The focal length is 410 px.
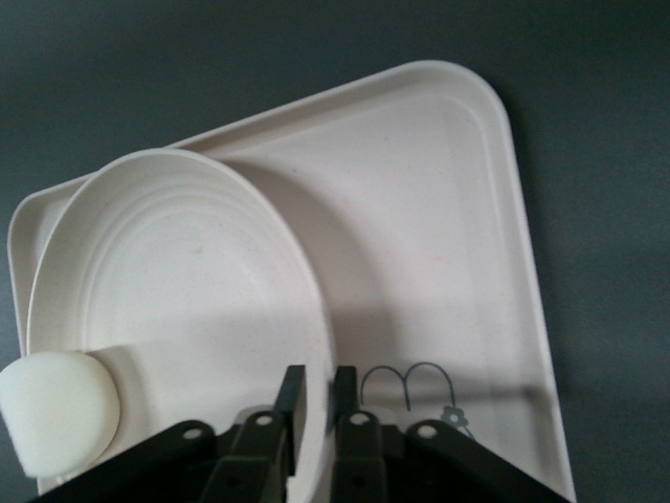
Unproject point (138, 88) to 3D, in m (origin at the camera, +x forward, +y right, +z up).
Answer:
(0.231, -0.114, 0.095)

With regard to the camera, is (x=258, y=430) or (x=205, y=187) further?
(x=205, y=187)

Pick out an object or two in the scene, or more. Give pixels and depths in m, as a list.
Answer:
- bun [58, 408]: 0.207 m
- tray [440, 262]: 0.170 m
- plate [178, 293]: 0.216 m

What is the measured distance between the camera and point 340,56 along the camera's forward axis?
0.613 ft

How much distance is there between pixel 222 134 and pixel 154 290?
9.3 centimetres

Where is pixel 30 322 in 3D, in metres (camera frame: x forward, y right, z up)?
(0.227, -0.174, -0.039)

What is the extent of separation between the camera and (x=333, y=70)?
0.617 ft

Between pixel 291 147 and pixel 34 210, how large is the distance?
0.189 meters

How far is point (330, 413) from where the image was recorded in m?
0.151

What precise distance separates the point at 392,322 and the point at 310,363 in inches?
1.65

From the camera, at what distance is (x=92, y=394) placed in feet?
0.703

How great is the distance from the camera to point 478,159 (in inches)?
6.43

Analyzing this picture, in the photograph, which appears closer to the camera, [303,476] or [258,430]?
[258,430]

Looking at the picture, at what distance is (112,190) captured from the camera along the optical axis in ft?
0.691

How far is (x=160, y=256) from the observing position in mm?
219

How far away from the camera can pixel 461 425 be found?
167 millimetres

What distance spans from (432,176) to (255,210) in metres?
0.081

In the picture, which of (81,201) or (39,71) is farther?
(39,71)
